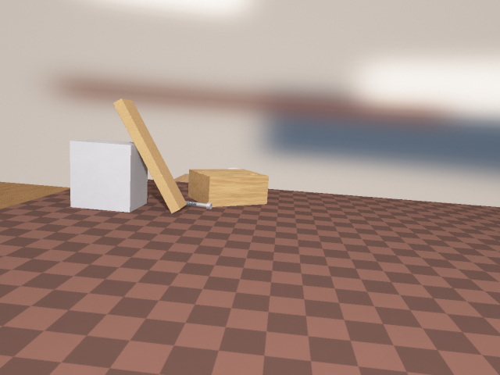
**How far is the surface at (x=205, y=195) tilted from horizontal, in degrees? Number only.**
90

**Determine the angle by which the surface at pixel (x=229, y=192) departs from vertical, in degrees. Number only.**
0

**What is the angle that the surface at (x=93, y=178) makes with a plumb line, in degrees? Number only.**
0

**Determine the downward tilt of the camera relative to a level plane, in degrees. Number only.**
9

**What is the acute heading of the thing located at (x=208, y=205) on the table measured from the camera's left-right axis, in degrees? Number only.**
17

